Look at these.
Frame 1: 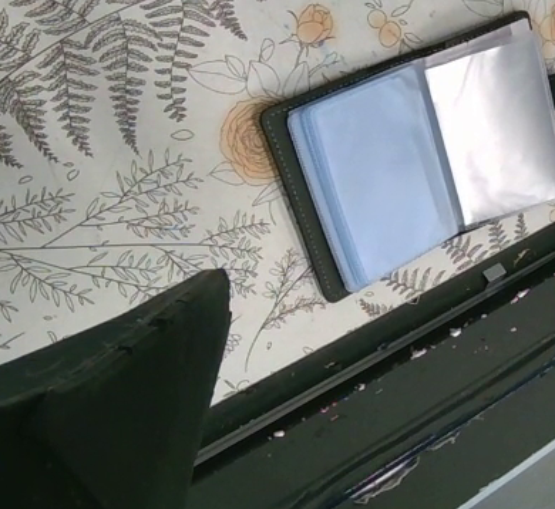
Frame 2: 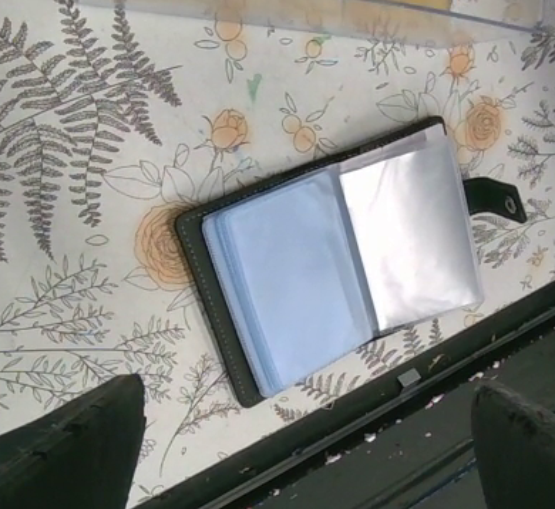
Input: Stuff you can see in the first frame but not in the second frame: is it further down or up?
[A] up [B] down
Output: B
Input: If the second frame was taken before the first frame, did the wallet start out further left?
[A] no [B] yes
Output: B
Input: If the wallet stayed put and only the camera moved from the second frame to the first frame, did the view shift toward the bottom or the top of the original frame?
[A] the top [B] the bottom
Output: B
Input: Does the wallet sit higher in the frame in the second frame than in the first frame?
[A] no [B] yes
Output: A
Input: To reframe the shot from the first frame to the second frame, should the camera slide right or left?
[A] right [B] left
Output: A
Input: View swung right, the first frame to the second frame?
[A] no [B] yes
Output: B
